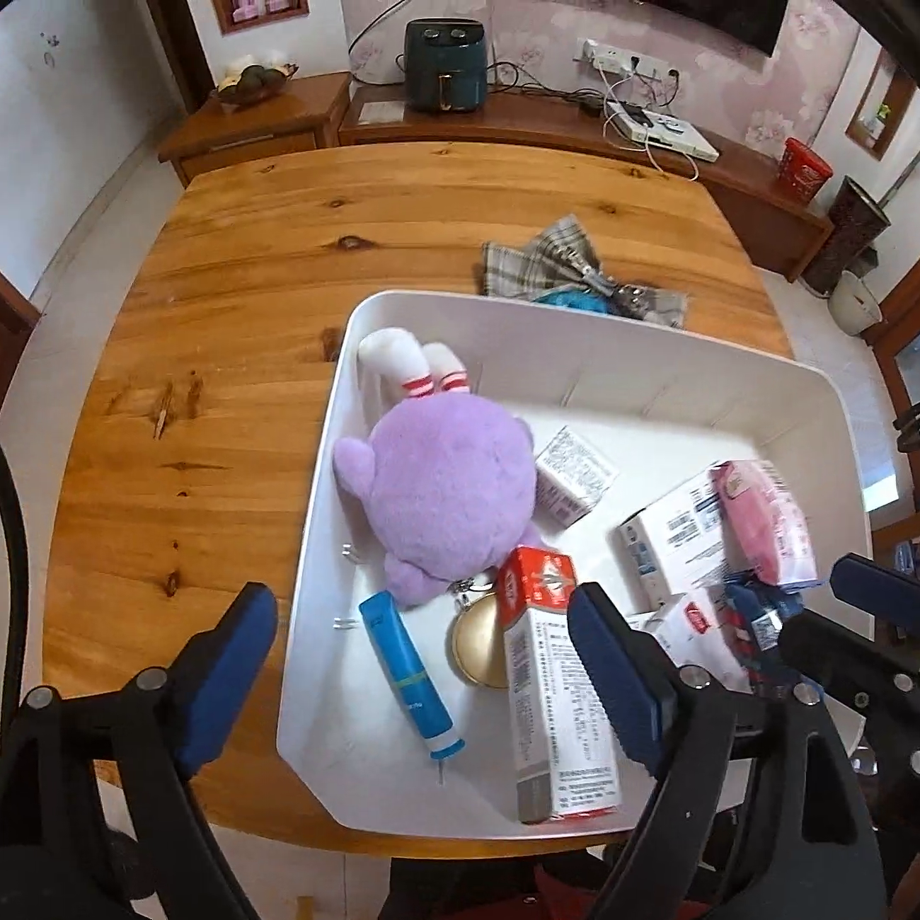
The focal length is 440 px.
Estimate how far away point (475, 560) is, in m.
0.192
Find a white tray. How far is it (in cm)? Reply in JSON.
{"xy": [669, 404], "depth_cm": 24.1}
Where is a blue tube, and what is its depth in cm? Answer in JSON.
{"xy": [394, 647], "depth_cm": 19.9}
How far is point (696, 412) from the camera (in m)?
0.241
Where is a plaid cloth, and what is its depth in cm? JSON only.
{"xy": [559, 260], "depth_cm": 27.9}
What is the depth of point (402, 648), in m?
0.198
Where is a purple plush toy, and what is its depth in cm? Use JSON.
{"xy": [441, 477], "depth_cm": 18.3}
